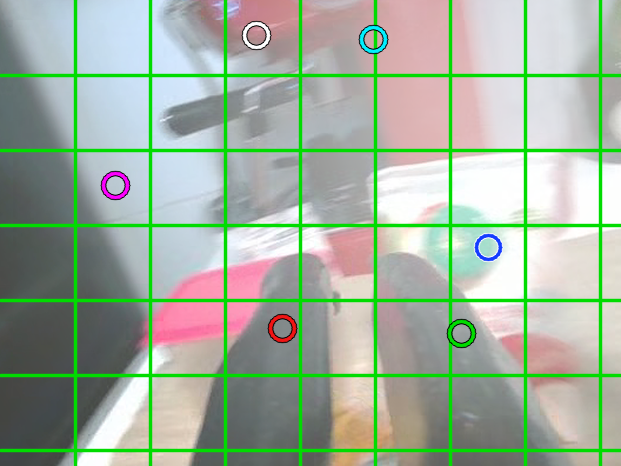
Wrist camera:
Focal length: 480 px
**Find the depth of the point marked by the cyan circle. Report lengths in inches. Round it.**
Around 12 inches

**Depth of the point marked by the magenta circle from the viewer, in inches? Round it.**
Around 23 inches

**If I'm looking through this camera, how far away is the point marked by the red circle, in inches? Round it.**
Around 3 inches

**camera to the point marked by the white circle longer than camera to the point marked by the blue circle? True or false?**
True

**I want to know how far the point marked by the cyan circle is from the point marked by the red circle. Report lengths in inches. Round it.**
Around 11 inches

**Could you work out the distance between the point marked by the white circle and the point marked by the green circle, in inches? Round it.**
Around 12 inches

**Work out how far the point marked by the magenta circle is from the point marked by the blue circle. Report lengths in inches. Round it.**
Around 20 inches

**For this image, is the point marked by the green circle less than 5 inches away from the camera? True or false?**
True

